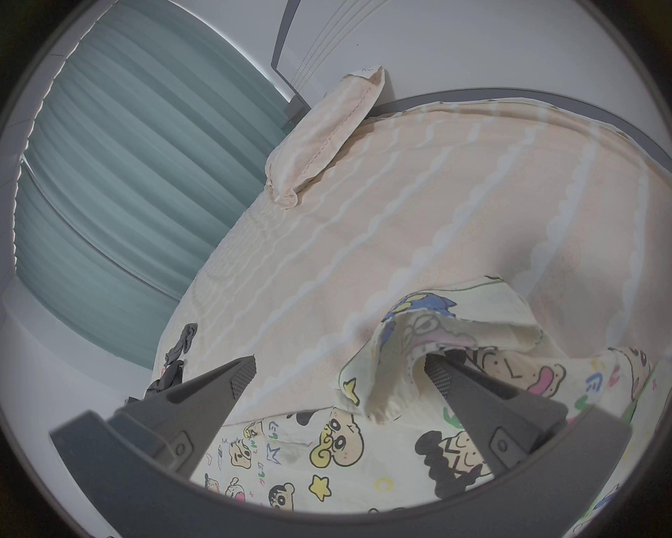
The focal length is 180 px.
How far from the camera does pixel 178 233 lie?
1036 mm

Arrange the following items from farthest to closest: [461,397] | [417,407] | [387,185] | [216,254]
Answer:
[216,254] > [387,185] > [417,407] > [461,397]

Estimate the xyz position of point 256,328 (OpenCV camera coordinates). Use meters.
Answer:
(-0.112, 0.083, 0.235)

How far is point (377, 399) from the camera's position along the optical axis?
89 millimetres

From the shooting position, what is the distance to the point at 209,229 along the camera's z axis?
1.13 m

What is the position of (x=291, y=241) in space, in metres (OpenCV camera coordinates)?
(-0.075, -0.047, 0.301)

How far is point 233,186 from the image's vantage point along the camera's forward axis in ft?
3.50

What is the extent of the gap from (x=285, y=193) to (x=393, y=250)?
1.103ft

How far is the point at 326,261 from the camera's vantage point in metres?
0.22

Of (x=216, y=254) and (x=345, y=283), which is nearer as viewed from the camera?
(x=345, y=283)

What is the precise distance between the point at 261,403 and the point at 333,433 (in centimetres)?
10.1

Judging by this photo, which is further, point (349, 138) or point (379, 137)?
point (349, 138)

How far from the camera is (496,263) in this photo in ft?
0.33

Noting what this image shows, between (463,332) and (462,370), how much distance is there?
17 millimetres

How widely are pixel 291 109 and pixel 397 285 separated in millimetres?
1293

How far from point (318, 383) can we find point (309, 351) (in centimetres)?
3.3

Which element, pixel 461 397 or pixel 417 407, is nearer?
pixel 461 397

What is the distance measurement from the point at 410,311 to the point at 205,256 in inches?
60.63

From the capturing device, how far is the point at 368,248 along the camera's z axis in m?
0.19

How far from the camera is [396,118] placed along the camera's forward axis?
32.9cm

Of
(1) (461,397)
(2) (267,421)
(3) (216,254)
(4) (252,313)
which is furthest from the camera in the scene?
(3) (216,254)

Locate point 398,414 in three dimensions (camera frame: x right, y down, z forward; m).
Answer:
(0.036, 0.084, 0.084)

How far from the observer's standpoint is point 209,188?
3.290 feet
